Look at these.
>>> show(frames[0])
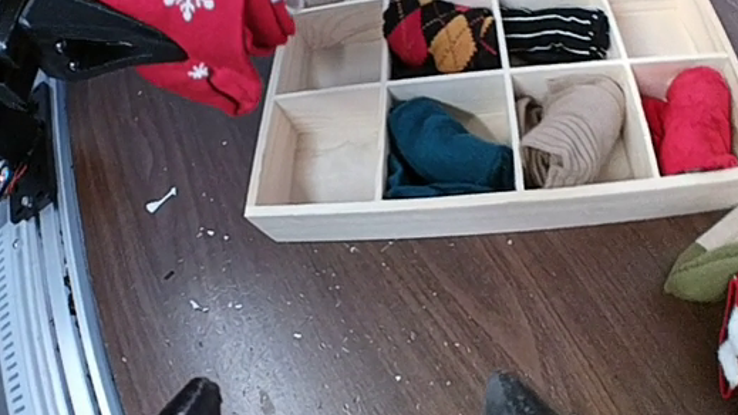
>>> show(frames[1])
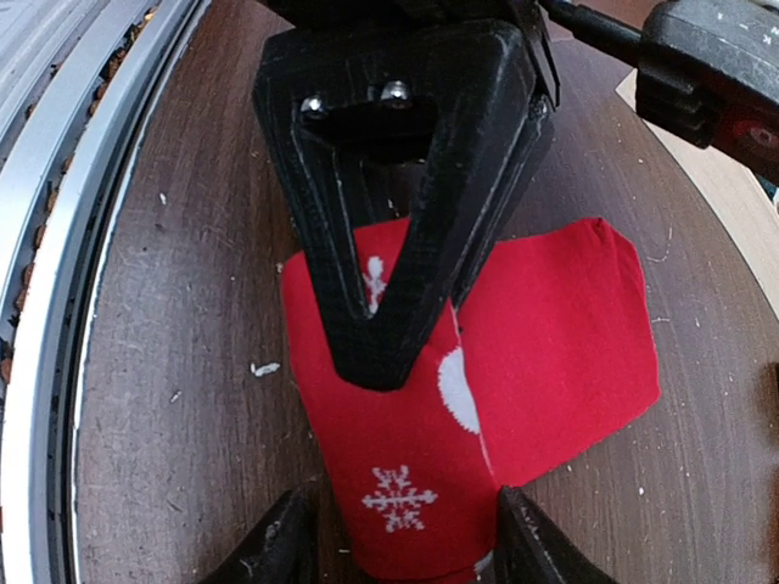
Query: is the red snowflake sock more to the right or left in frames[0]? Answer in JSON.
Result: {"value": "left"}
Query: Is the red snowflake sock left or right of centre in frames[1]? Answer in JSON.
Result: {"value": "right"}
